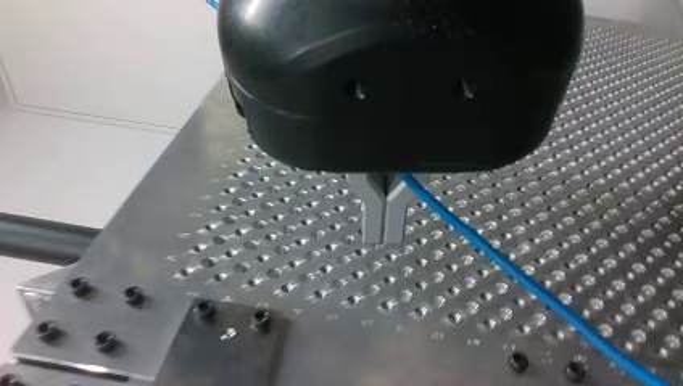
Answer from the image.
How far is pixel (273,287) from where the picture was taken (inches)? 11 in
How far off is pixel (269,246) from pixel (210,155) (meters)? 0.11 m
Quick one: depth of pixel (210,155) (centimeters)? 38 cm
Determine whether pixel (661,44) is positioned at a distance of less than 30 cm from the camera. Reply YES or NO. NO
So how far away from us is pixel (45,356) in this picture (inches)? 9 in
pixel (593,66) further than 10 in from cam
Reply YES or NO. YES
